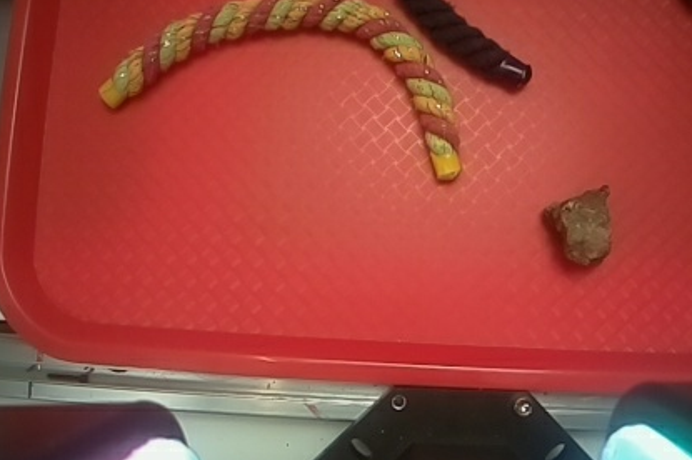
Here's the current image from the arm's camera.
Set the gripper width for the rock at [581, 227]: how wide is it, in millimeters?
approx. 28 mm
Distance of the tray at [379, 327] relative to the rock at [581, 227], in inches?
approx. 4.3 in
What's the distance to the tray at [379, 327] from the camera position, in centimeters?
approx. 28.1 cm
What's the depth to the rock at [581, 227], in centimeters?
approx. 25.7 cm
